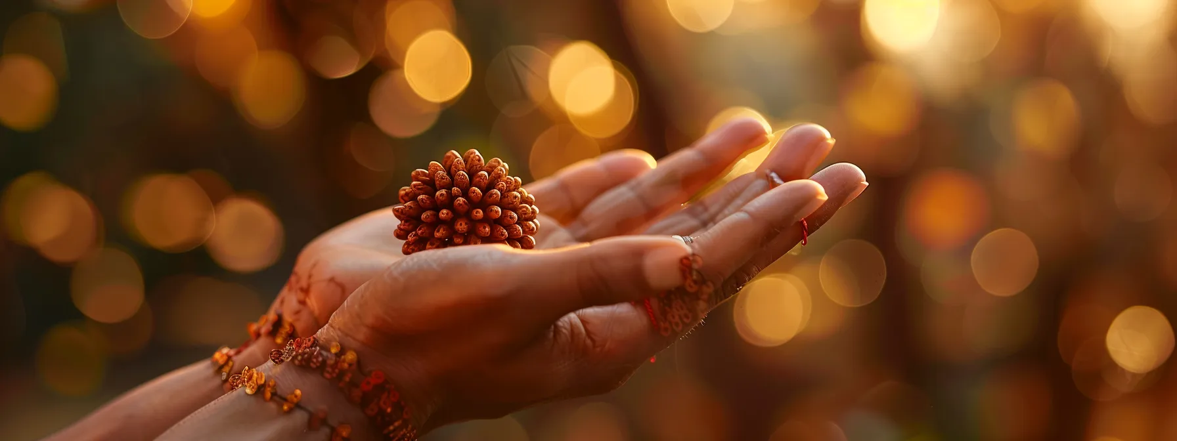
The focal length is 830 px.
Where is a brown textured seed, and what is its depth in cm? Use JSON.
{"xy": [465, 205], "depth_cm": 26.4}
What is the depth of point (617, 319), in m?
0.241
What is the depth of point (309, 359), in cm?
23.4
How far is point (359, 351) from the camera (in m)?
0.233
